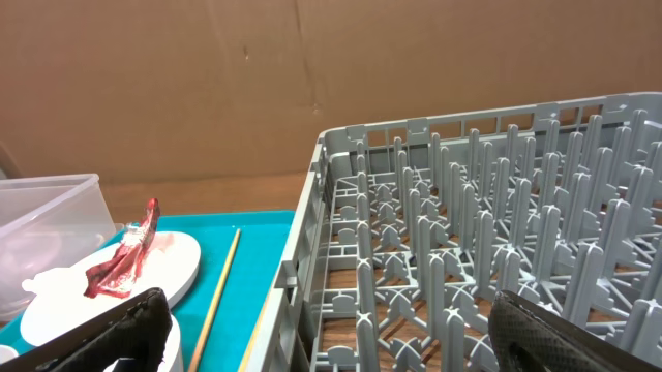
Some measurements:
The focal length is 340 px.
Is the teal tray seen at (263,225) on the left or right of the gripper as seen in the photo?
left
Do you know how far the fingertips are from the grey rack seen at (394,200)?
The gap is 386 millimetres.
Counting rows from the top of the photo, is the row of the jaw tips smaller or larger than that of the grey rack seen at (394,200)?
The row number is larger for the jaw tips.
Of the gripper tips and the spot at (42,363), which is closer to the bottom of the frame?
The spot at (42,363) is closer to the bottom edge than the gripper tips.
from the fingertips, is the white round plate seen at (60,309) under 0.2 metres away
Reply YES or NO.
NO.
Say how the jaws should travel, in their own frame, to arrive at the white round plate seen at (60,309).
Move 284 millimetres left, 194 millimetres down and 190 millimetres forward.
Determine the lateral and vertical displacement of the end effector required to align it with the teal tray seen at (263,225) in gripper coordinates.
Aligning the claw with the teal tray seen at (263,225) in the end effector's frame takes 98 millimetres left and 189 millimetres down.
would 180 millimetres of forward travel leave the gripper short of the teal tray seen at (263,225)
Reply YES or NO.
YES.
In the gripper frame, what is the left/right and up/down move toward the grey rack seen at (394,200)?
The sideways and vertical offset from the gripper's axis to the grey rack seen at (394,200) is 90 millimetres right and 144 millimetres down.
